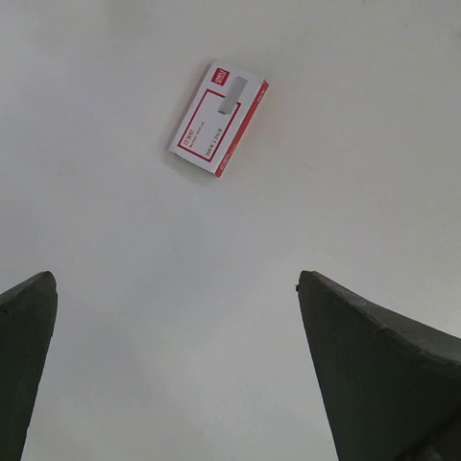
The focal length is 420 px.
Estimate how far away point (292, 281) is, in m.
0.264
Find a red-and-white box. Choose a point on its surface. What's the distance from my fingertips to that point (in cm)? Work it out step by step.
Where the fingertips would meet: at (177, 282), depth ≈ 14.9 cm
Red-and-white box: at (231, 90), depth ≈ 27.1 cm
Forward = object depth - fingertip depth = 27.1 - 14.9 = 12.2 cm
Right of the fingertips ≈ 3.4 cm
Down from the fingertips ≈ -11.1 cm
Total distance = √(forward² + right² + down²) = √(12.2² + 3.4² + (-11.1)²) = 16.8 cm
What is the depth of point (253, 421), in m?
0.269
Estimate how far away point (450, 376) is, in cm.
6.7
